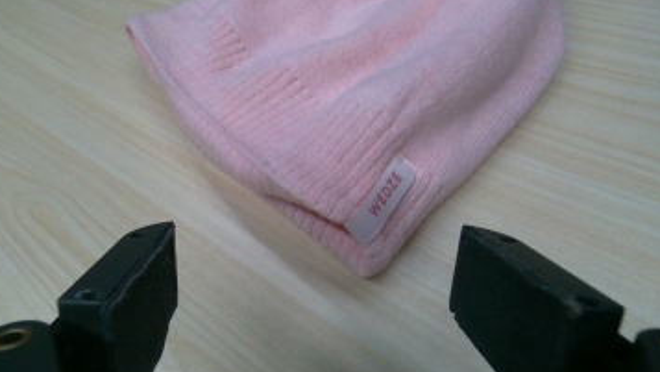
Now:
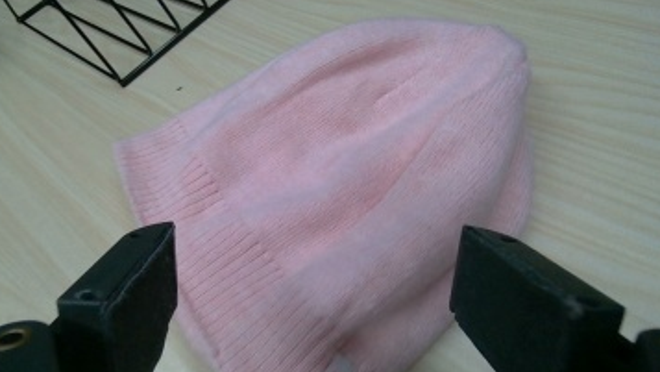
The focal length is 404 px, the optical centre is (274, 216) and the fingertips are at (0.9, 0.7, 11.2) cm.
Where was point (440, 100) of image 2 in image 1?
out of view
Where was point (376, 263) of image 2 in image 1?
[431, 61]
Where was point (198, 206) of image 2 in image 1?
[226, 62]
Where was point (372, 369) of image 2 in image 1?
[431, 172]
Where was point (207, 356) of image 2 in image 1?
[258, 165]
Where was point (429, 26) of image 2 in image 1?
out of view
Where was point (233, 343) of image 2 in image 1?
[284, 154]
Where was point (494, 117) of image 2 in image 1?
out of view
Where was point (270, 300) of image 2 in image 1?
[318, 118]
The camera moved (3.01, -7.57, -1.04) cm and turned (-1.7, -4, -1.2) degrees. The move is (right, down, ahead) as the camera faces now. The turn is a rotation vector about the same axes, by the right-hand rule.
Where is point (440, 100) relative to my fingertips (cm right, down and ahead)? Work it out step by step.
Same point in image 1: out of view, so can't triangulate
Depth ≈ 18.8 cm
Right of the camera = (x - centre x) × depth / focal length = (440 - 274) × 18.8 / 404 = 7.7 cm
Down from the camera = (y - centre y) × depth / focal length = (100 - 216) × 18.8 / 404 = -5.4 cm
Offset = (right, down, depth) - fingertips = (7.7, -5.4, 18.8) - (0.9, 0.7, 11.2) = (6.8, -6.1, 7.6) cm
Is that point where the fingertips would close? no
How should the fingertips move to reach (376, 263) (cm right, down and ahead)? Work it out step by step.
Same point in image 1: (431, 61)
Lens distortion: small
With the camera's turn undone = (431, 61) rotated by (1.7, 4, 1.2) degrees = (470, 46)
Disparity in y = 46 - 263 = -217 px
Pixels from centre = 46 - 216 = -170 px
Depth = (focal length × move down - pixels from centre × move ahead) / disparity = (404 × (-7.57) - (-170) × (-1.04)) / (-217) = (-3058.28 - 176.8) / (-217) = -3235.08 / (-217) = 14.9 cm
Right of the camera = (x - centre x) × depth / focal length = (376 - 274) × 14.9 / 404 = 3.8 cm
Down from the camera = (y - centre y) × depth / focal length = (263 - 216) × 14.9 / 404 = 1.7 cm
Offset = (right, down, depth) - fingertips = (3.8, 1.7, 14.9) - (0.9, 0.7, 11.2) = (2.9, 1.0, 3.7) cm
Is that point where the fingertips would close? no
